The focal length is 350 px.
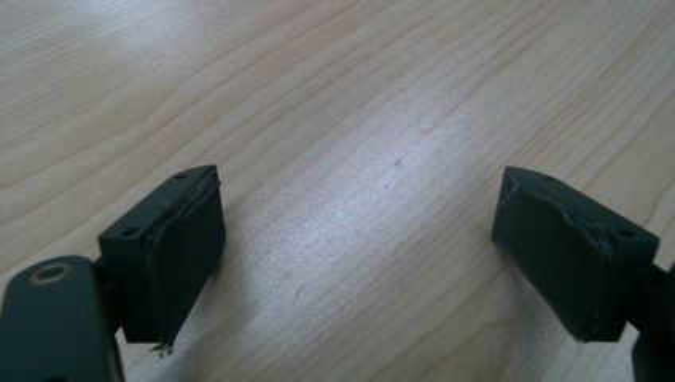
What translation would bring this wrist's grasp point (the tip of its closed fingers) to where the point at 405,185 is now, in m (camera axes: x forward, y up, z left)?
(0.000, 0.004, -0.012)

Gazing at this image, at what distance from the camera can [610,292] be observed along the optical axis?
64 millimetres

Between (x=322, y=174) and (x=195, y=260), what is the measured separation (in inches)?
1.93

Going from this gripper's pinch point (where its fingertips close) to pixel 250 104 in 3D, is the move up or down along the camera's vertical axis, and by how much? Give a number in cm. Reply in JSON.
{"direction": "up", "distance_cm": 3.3}

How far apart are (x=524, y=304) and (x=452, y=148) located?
2.09 inches

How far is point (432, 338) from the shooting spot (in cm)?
9.4

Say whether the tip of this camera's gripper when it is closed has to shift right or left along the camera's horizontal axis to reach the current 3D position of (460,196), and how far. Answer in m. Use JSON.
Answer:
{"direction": "right", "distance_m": 0.030}

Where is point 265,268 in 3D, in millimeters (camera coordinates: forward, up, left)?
(100, -22, 21)

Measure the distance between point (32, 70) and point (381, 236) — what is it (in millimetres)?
142

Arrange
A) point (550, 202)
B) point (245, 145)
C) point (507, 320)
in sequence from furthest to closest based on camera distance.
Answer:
point (245, 145), point (507, 320), point (550, 202)

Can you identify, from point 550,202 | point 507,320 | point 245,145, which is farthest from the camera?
point 245,145

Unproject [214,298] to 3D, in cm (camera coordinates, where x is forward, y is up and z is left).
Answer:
(9.7, -3.0, 3.5)

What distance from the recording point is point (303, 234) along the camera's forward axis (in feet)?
0.343

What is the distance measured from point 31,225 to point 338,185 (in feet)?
0.308

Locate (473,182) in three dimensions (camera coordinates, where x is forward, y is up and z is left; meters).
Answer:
(0.113, 0.003, -0.045)

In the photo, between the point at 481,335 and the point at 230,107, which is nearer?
the point at 481,335

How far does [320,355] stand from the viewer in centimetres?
9.1

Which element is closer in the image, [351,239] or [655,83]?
[351,239]

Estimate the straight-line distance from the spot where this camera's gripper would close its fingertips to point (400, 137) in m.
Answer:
0.025

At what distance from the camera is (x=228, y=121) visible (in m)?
0.120

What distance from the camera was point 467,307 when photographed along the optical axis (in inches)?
3.82

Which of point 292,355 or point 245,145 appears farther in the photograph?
point 245,145

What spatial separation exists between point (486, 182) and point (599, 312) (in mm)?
54

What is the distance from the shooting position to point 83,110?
0.397 feet

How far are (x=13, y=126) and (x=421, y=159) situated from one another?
140mm

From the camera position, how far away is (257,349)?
0.300 ft

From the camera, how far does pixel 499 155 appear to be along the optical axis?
118 mm
